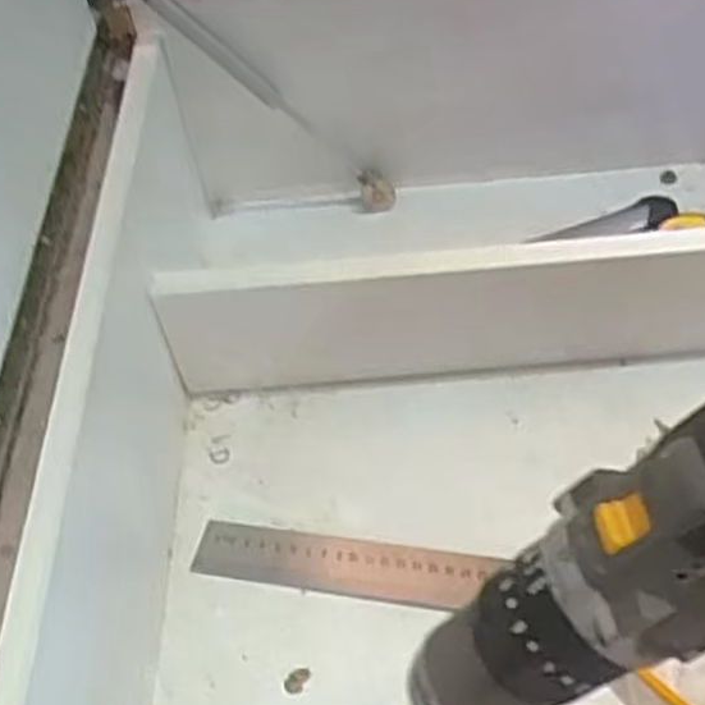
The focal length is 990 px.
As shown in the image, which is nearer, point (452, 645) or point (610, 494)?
point (610, 494)

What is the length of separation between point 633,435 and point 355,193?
30.8cm

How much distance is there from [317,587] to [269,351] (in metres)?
0.165

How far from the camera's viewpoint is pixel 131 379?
0.673 meters

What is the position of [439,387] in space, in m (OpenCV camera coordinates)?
(0.061, 0.024, 0.685)

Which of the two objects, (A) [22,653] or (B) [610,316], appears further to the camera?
(B) [610,316]

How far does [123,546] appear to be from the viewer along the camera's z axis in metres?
0.605

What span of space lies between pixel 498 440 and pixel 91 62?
373 millimetres

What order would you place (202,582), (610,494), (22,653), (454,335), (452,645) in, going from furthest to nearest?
(454,335)
(202,582)
(22,653)
(452,645)
(610,494)

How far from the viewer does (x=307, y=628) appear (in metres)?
0.581

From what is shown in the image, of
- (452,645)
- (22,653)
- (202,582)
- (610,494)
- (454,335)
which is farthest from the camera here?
(454,335)

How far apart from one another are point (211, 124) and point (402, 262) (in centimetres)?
23.4

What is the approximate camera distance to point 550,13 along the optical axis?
0.771 m

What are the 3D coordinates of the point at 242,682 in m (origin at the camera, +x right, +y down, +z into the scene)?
(-0.062, 0.187, 0.563)

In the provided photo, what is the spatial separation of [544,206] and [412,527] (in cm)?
33.1

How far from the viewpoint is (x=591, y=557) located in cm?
28.0

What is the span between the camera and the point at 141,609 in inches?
23.19

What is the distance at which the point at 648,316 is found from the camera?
2.152ft

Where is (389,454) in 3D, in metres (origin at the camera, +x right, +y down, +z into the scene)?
(0.025, 0.067, 0.648)

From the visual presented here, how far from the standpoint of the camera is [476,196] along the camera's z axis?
0.810m

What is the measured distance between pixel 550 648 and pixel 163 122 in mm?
558

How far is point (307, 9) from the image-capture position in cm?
73.2
